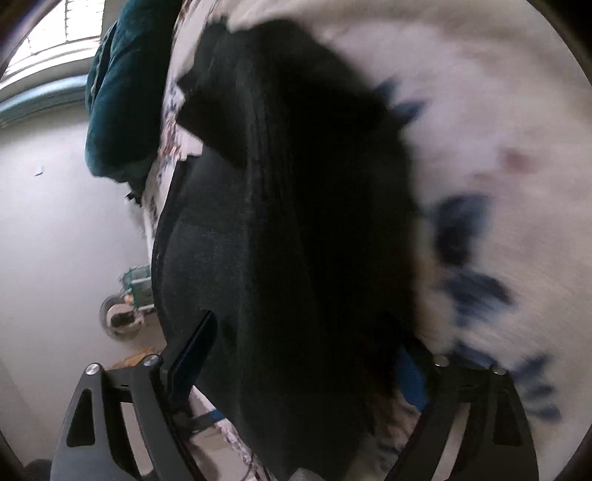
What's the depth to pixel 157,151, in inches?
18.0 inches
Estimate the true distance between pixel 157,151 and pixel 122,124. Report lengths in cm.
14.1 centimetres
